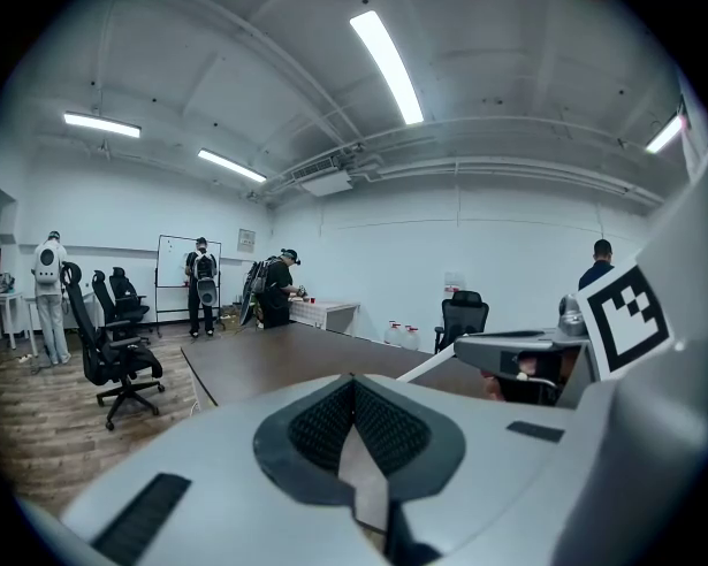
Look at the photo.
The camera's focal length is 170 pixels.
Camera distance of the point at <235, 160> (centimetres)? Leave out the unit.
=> 259.1
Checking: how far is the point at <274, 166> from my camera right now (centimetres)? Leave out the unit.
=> 319.7
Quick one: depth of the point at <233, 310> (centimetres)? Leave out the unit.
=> 379.1
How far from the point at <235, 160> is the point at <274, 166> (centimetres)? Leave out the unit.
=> 84.9
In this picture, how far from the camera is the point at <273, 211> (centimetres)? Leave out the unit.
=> 485.7
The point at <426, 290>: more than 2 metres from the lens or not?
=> yep
